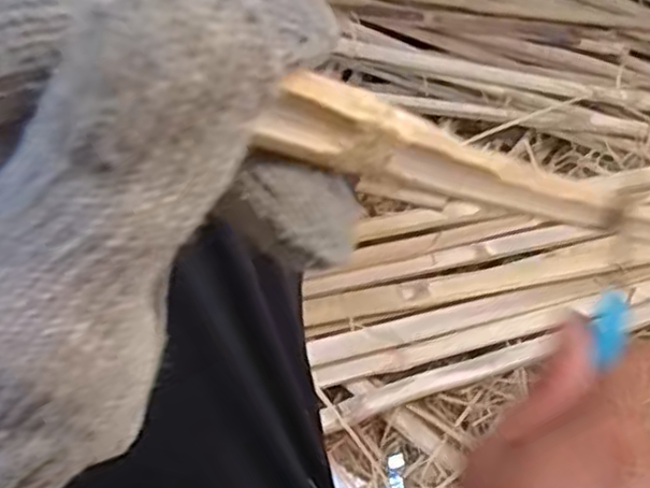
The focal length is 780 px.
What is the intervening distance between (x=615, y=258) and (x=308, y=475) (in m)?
0.490

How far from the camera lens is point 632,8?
3.022 ft

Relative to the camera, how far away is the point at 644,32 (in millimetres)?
903

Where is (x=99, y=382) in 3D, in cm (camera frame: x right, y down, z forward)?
(-3.8, 2.4, 13.9)

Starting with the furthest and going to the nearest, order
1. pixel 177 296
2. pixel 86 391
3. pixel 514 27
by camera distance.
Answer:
pixel 514 27
pixel 177 296
pixel 86 391

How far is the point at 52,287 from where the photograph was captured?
0.124m

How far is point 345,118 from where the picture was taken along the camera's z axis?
0.488 feet

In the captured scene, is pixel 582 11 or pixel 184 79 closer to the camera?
pixel 184 79

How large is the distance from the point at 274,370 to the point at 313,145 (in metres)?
0.257

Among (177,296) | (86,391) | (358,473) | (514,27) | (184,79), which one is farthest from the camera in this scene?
(514,27)

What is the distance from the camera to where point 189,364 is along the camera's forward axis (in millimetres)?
376

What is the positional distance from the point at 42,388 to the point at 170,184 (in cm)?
4.2

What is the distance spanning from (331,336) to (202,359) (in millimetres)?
435

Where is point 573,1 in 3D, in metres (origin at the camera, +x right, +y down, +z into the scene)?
(0.296, -0.284, 0.936)

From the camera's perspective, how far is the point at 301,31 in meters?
0.131

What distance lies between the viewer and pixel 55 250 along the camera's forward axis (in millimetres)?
122

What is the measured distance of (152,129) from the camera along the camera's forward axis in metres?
0.113

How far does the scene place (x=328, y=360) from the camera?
805 mm

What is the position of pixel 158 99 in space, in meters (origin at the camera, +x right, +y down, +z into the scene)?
(-0.021, -0.018, 0.111)

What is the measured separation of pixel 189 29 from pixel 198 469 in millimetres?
307

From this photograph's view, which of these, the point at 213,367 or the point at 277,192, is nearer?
the point at 277,192

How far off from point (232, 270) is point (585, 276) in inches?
19.72
